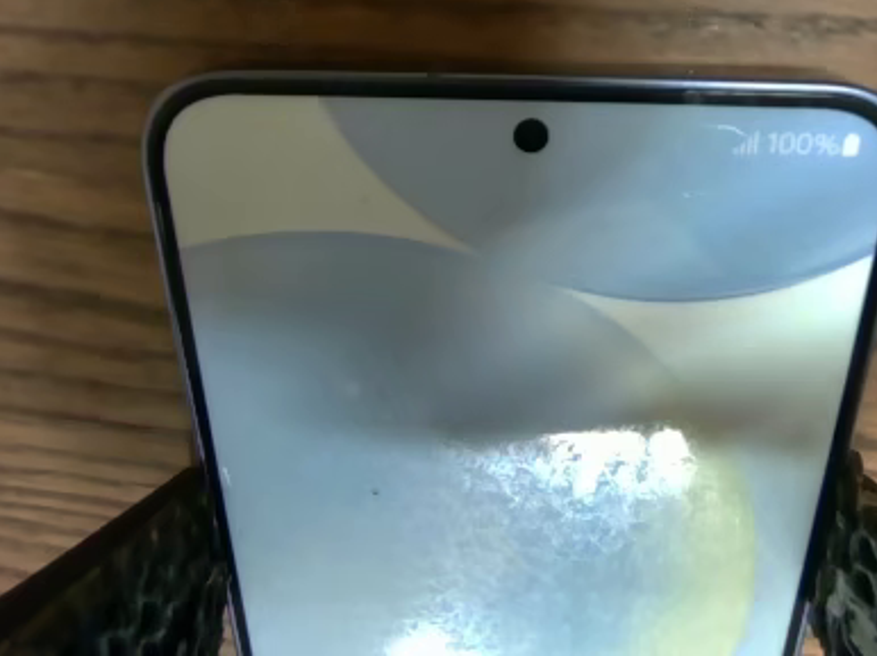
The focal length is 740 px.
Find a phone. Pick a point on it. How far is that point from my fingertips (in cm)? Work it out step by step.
Where the fingertips would meet: pixel (530, 510), depth ≈ 9.5 cm
Phone: pixel (525, 293), depth ≈ 7.7 cm
Forward = object depth - fingertip depth = 7.7 - 9.5 = -1.8 cm
Right of the fingertips ≈ 0.0 cm
Down from the fingertips ≈ -2.9 cm
Distance = √(forward² + right² + down²) = √((-1.8)² + 0.0² + (-2.9)²) = 3.4 cm
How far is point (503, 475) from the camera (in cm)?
8.6
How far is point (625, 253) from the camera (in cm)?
7.6
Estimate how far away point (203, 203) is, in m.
0.074
